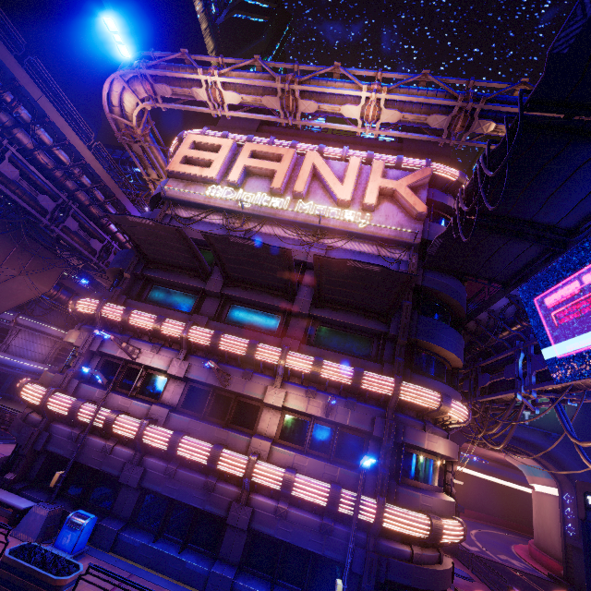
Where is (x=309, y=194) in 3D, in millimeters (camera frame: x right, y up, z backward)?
(842, 5946, -17375)

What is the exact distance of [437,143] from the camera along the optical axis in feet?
73.8

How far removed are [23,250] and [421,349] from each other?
26.4 m

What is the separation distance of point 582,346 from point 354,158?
45.5 ft

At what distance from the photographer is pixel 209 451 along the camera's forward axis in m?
12.2

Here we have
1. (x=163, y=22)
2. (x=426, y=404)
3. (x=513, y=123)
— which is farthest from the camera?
(x=163, y=22)

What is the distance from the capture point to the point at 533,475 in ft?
127

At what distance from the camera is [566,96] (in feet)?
24.8

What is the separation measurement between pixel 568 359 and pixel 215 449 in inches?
562

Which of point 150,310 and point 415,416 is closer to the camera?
point 415,416

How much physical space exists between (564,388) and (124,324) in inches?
814

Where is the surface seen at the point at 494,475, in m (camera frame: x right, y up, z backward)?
(42.34, -38.22, -62.88)

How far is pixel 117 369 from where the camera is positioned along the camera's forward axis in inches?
611

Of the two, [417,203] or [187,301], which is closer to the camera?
[417,203]

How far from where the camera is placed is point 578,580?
28.4 meters

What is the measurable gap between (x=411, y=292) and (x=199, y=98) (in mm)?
18307

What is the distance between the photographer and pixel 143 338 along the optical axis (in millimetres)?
15562

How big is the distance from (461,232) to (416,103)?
11563 mm

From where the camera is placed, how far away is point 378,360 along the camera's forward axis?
46.8 feet

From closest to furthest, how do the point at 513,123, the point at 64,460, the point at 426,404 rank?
1. the point at 513,123
2. the point at 426,404
3. the point at 64,460

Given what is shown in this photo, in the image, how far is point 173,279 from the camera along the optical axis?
1680cm

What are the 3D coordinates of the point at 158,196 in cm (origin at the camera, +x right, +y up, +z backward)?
(-941, 681, -2028)
